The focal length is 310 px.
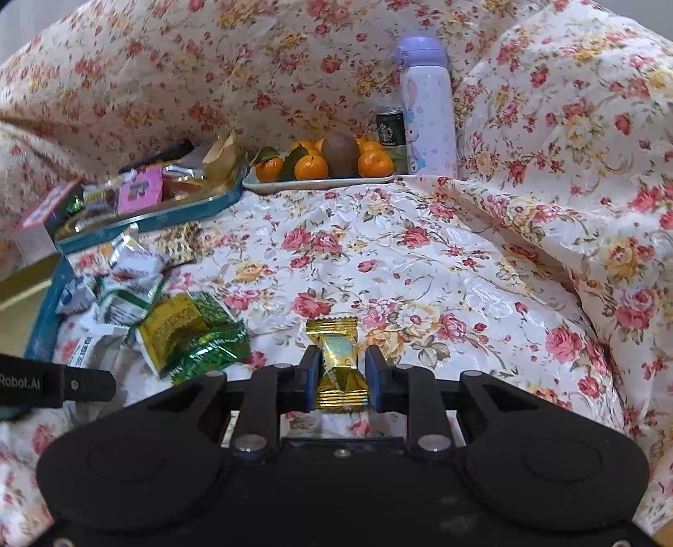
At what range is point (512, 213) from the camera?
21.4 centimetres

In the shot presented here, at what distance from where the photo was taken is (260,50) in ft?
1.112

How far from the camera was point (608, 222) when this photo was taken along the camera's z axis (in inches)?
5.50

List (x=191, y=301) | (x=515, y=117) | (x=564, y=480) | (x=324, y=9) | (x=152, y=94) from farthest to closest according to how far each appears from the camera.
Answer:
(x=152, y=94) → (x=324, y=9) → (x=515, y=117) → (x=191, y=301) → (x=564, y=480)

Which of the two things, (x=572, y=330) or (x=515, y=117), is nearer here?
(x=572, y=330)

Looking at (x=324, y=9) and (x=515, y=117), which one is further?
(x=324, y=9)

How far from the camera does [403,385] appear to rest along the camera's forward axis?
92mm

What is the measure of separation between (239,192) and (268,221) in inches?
3.05

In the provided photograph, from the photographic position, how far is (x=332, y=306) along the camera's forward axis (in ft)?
0.704

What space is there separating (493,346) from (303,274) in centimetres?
14.9

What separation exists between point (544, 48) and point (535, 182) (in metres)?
0.145

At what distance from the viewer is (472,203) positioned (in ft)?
0.885

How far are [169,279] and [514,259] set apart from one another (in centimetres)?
30.2

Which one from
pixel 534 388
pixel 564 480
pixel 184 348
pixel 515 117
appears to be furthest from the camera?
pixel 515 117

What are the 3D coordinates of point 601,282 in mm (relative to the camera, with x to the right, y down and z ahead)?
(153, 4, 141)

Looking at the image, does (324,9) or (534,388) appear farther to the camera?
(324,9)

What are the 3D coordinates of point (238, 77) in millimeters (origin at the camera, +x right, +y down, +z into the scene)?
(-153, -284, 367)

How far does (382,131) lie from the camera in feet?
1.315

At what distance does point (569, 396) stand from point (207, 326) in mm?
226

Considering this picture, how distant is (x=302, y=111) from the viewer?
422 millimetres

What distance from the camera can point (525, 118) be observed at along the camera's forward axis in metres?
0.241

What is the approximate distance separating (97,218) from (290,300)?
30.7 cm

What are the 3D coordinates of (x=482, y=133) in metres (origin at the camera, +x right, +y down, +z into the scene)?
(0.166, -0.172, 0.326)
